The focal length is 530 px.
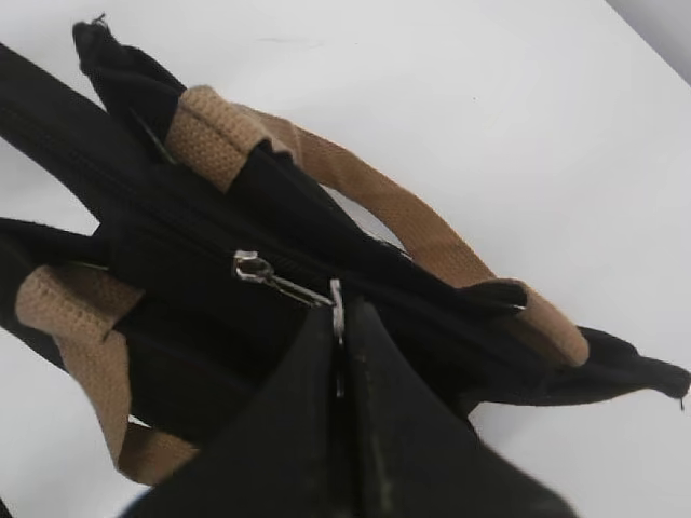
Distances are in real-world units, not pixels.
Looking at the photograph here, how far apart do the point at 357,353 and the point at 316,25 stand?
0.380 m

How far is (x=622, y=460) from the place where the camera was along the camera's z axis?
34.8 cm

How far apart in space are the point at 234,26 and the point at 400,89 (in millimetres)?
139

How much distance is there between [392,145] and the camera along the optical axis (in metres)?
0.405

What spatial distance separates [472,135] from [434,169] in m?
0.041

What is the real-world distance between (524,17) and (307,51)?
17.7cm

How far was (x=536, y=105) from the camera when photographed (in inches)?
16.27

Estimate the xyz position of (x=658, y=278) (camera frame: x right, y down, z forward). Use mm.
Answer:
(222, 29, 383)

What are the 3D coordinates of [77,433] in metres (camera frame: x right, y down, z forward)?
(-0.172, 0.123, 0.338)

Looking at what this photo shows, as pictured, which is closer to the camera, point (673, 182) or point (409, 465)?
point (409, 465)

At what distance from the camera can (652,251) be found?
0.388m

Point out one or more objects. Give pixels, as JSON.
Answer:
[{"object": "zipper", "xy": [206, 243]}]

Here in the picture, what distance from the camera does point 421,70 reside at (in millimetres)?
419

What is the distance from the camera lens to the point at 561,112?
41.2 centimetres

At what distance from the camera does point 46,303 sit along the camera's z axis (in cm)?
17.5

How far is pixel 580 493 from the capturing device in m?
0.343

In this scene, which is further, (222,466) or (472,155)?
(472,155)

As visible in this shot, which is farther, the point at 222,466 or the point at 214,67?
the point at 214,67
